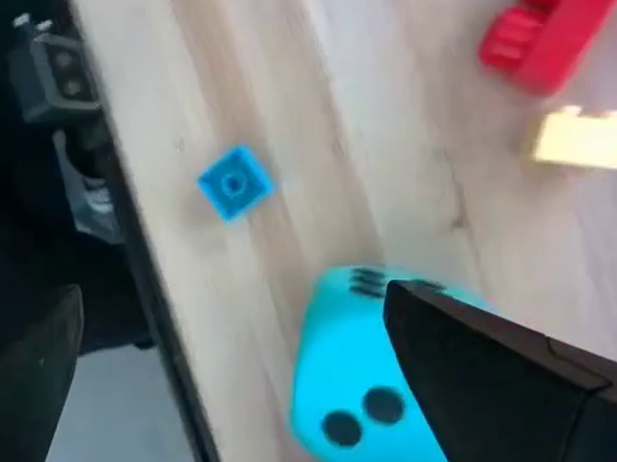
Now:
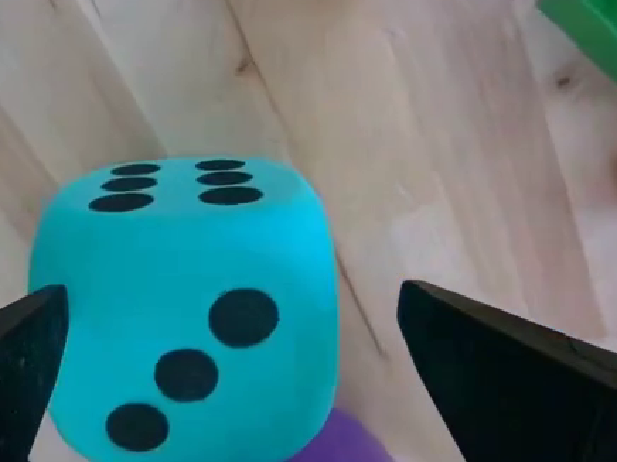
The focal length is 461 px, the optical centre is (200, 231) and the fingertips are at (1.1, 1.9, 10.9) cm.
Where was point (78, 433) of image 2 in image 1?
[304, 417]
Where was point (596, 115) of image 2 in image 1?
out of view
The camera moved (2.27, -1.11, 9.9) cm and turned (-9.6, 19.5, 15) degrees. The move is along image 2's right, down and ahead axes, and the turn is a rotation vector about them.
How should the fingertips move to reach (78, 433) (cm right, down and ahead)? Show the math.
Match in image 1: (304, 417)
Lens distortion: small
Without the rotation = (304, 417) rotated by (9.6, -19.5, -15) degrees = (177, 318)
Shift in y = 318 - 433 = -115 px
Pixels from centre = 318 - 231 = 87 px
Depth = (focal length * move down - pixels from centre * move ahead) / shift = (461 * (-1.11) - 87 * 9.9) / (-115) = (-511.71 - 861.3) / (-115) = -1373.01 / (-115) = 11.9 cm
Right of the camera = (x - centre x) * depth / focal length = (78 - 200) * 11.9 / 461 = -3.1 cm
Down from the camera = (y - centre y) * depth / focal length = (433 - 231) * 11.9 / 461 = 5.2 cm
From the fingertips = (right, down, depth) - fingertips = (-3.1, 5.2, 11.9) - (1.1, 1.9, 10.9) = (-4.2, 3.3, 1.0) cm
Between the fingers? no
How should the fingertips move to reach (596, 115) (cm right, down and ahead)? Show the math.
Match in image 1: out of view, so can't triangulate
Estimated depth ≈ 17.4 cm
Right of the camera ≈ 15.2 cm
Down from the camera ≈ -4.5 cm
From the fingertips = (right, down, depth) - fingertips = (15.2, -4.5, 17.4) - (1.1, 1.9, 10.9) = (14.1, -6.4, 6.5) cm
Between the fingers? no
